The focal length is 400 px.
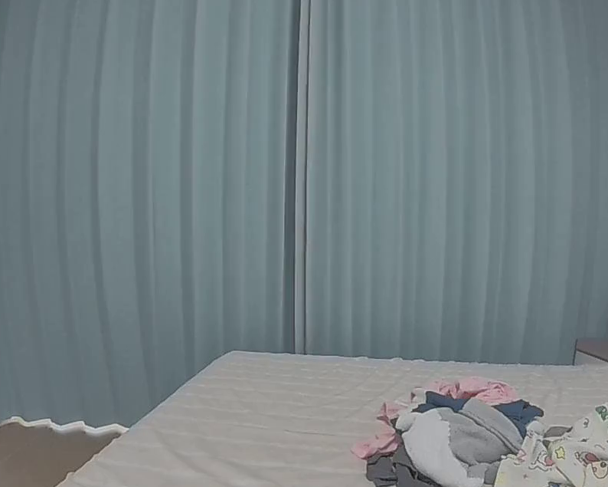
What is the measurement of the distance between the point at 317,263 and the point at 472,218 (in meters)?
0.68

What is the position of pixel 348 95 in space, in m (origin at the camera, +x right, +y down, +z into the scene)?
(0.177, -0.609, 1.632)

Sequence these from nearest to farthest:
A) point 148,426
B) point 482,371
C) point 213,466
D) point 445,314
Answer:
point 213,466 < point 148,426 < point 482,371 < point 445,314

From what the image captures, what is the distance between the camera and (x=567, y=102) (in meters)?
1.62

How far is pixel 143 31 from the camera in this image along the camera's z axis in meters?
1.65

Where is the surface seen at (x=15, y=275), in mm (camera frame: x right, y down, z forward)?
(-1334, 82, 1619)

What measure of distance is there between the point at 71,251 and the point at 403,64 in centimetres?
161.4

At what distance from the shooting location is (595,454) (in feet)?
1.61

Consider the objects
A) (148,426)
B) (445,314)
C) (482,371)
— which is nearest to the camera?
(148,426)

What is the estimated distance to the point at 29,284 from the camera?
1.62m

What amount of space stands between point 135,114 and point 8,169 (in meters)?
0.66

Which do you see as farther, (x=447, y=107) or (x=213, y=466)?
(x=447, y=107)

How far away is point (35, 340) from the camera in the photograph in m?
1.62

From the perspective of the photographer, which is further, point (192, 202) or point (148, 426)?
point (192, 202)

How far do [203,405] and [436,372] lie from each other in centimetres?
76.1

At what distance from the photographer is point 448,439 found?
0.56 m

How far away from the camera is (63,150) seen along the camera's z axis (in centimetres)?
164.2

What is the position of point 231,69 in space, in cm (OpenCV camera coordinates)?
(-29.6, -72.9, 164.0)

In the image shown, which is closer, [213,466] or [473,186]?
[213,466]

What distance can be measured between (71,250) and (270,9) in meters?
1.33

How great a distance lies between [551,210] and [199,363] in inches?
66.29

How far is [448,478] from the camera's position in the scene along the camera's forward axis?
1.711 ft

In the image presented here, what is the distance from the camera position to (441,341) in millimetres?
1590
